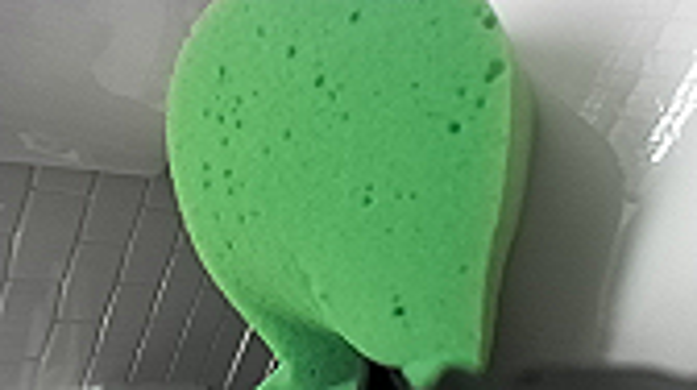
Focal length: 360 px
Looking through the camera, the spot at <31, 143> is about 0.40 meters away.
The depth of the spot at <118, 114> is 0.41 meters.
The distance separating the spot at <31, 143> and the spot at <118, 114> is roughly 0.10 meters.
Of the spot at <109, 126> and the spot at <51, 246>, the one sitting further away is the spot at <51, 246>.
The depth offset of the spot at <31, 300> relative to the spot at <138, 143> is 0.15 meters.
The camera is separated from the spot at <22, 350> by 0.62 meters.
